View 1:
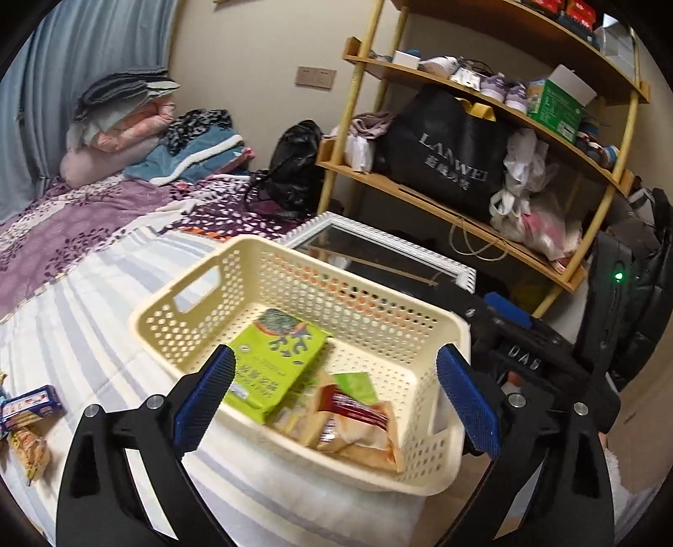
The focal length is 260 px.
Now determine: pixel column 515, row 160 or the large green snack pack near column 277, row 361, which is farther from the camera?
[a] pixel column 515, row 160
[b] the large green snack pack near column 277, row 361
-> a
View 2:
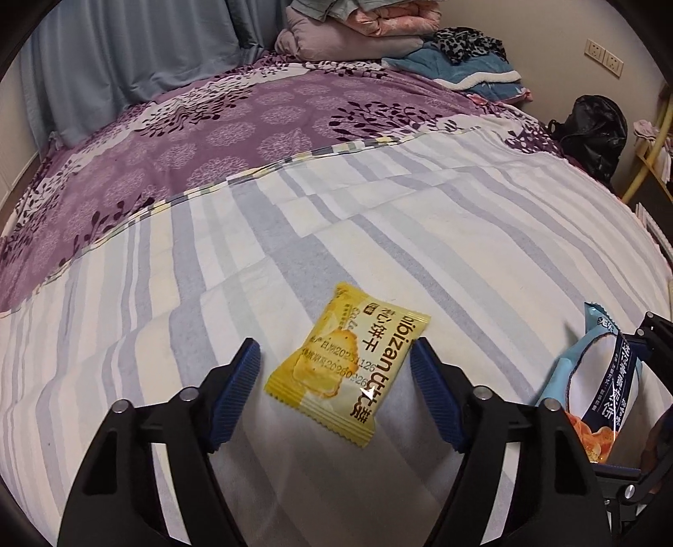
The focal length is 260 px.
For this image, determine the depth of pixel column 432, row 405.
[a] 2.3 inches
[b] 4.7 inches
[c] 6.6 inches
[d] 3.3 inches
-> d
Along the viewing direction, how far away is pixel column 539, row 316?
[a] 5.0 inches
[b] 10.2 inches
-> a
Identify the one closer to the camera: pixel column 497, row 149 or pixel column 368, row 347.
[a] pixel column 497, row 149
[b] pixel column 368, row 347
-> b
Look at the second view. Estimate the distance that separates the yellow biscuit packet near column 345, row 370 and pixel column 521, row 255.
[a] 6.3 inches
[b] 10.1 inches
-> a
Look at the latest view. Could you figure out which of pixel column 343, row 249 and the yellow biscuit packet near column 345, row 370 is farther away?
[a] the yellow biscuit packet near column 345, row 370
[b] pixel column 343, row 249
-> b
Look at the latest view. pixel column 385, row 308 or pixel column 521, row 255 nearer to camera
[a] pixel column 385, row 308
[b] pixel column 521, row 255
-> a
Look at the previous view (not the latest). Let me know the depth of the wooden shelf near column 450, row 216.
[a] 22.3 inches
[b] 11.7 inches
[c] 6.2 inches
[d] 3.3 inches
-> a
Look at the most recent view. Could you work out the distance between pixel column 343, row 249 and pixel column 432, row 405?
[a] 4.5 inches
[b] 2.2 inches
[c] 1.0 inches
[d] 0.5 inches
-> a
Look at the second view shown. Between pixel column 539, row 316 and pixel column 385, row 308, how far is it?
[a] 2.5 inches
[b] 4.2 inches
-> b
